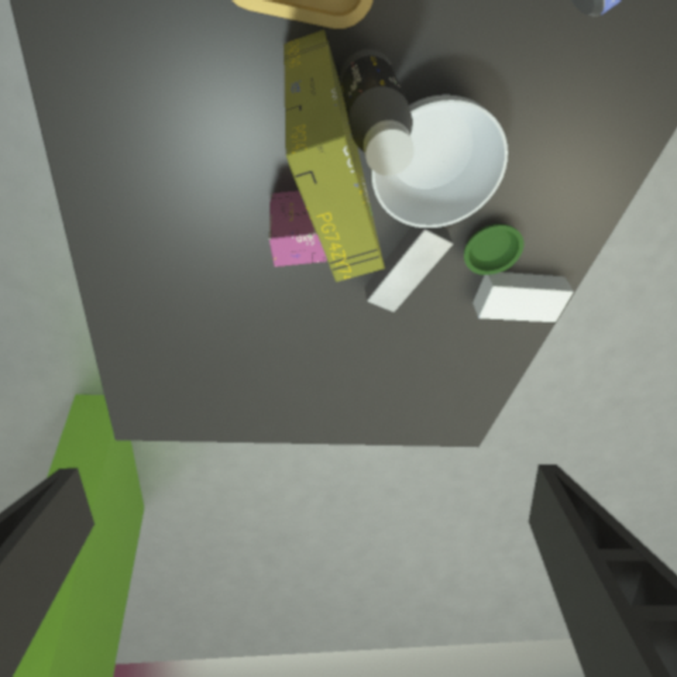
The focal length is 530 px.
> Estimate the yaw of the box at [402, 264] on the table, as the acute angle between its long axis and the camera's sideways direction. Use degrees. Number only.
59
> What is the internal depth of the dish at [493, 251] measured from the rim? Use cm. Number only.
1
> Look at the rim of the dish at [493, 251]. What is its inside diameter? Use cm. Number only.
5
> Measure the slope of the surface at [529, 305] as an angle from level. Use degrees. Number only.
0
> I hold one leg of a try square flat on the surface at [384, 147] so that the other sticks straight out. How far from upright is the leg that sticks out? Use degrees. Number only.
0
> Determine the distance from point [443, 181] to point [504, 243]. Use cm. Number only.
10
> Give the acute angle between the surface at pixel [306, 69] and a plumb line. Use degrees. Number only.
0
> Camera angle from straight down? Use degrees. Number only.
46
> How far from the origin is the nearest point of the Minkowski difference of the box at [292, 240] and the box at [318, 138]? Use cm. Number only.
3
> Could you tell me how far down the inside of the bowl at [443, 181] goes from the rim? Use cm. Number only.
3
